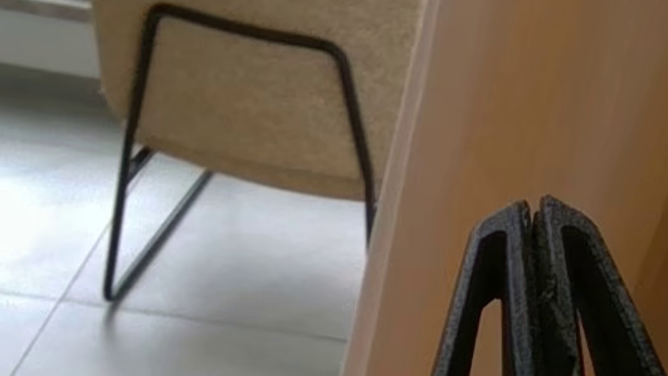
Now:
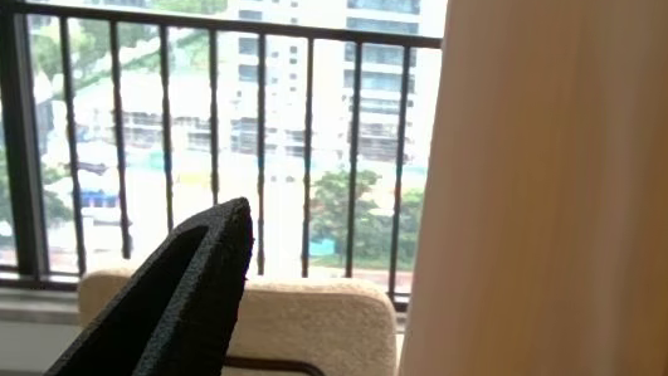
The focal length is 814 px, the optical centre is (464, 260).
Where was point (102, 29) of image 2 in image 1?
out of view
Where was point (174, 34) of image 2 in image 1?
out of view
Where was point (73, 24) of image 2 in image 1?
out of view
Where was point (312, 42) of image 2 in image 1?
out of view
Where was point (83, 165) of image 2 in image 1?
out of view
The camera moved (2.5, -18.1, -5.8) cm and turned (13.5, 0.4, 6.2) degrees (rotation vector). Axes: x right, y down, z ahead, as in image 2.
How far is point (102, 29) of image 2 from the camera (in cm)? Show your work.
Match in image 1: out of view, so can't triangulate
Estimated depth ≈ 203.6 cm
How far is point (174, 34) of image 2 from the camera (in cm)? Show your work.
Match in image 1: out of view, so can't triangulate
Estimated depth ≈ 205.4 cm
